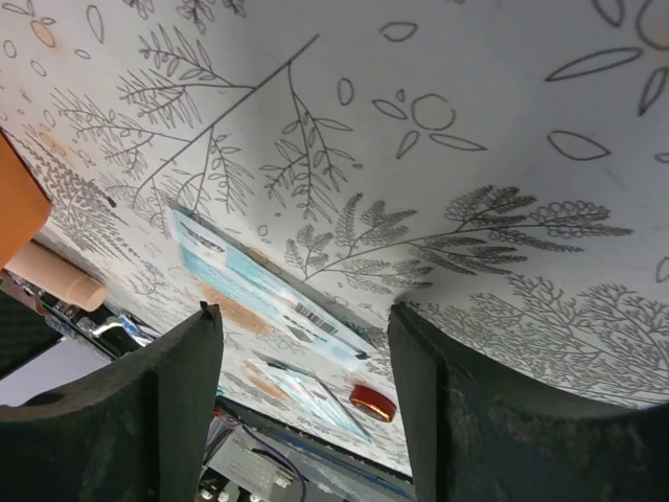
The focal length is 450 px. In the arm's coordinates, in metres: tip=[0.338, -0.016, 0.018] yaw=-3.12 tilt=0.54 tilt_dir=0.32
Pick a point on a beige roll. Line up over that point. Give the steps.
Beige roll: at (38, 266)
Where the gripper would land: (329, 273)
Gap right in the picture ≈ -0.287 m
Gap up in the picture ≈ -0.216 m
Picture right, in the arm's axes = (cos(yaw), sin(yaw)) = (cos(-3.12), sin(-3.12)) = (-1.000, -0.022)
Picture up, in the arm's axes = (-sin(yaw), cos(yaw)) = (0.022, -1.000)
Move = gap right × picture right + gap up × picture up = -0.287 × (-1.000, -0.022) + (-0.216) × (0.022, -1.000) = (0.282, 0.222) m
Target = tip + move = (0.338, -0.016) + (0.282, 0.222) = (0.620, 0.206) m
Distance to move = √(0.282² + 0.222²) = 0.359 m
Lined up before the move (within 0.02 m)? 0.359 ≥ 0.02, so no
